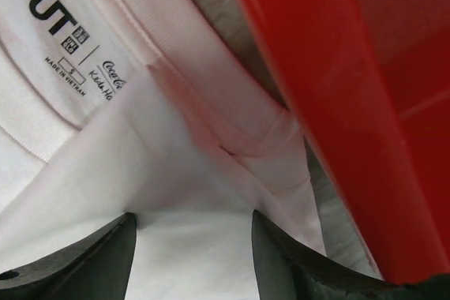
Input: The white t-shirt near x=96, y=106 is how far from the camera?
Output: 0.129 metres.
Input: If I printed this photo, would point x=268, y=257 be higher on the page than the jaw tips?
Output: No.
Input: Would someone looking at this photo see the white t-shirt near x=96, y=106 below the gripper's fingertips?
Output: No.
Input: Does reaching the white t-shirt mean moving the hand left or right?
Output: Left.
